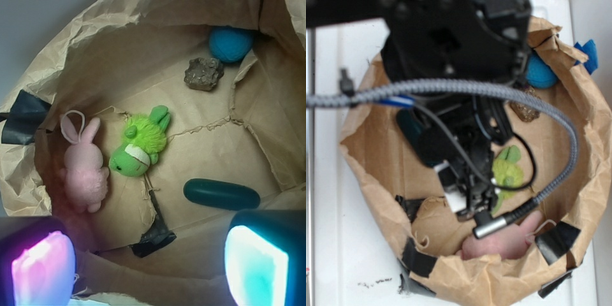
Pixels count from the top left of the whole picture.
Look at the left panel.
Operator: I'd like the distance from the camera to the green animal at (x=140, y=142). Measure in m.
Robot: 0.191 meters
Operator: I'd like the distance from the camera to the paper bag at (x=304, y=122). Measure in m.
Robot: 0.198 meters
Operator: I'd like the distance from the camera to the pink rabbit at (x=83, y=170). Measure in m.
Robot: 0.197 meters
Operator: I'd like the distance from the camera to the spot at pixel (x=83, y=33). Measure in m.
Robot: 0.138 meters
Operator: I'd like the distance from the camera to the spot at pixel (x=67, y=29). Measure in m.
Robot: 0.139 meters
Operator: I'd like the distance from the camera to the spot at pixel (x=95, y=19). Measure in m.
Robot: 0.140 meters
